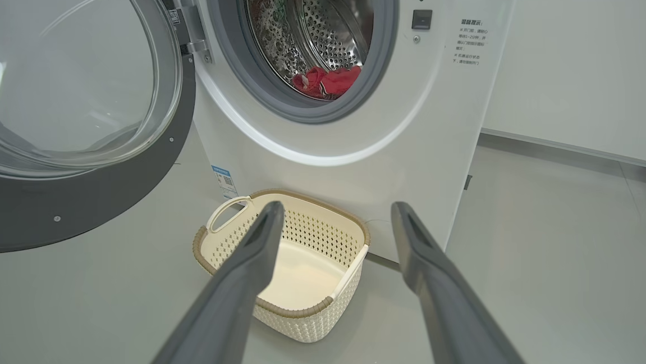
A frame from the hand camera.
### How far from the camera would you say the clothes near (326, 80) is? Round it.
about 54 cm

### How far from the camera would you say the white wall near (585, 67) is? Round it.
about 75 cm

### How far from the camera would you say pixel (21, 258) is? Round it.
about 68 cm

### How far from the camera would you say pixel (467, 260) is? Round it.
about 62 cm

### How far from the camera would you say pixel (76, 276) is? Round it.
about 63 cm

